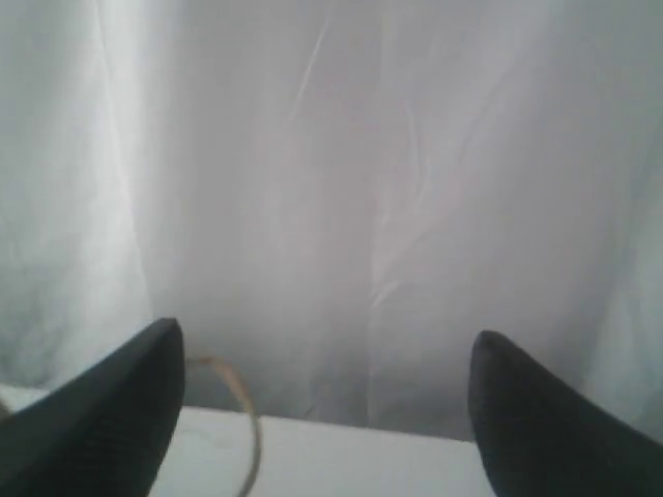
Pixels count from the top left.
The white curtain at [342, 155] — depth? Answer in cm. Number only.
41.0
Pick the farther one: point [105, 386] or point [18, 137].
point [18, 137]
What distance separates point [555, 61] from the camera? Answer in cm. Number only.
35.4
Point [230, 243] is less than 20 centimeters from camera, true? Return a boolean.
False
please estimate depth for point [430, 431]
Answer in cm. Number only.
55.7
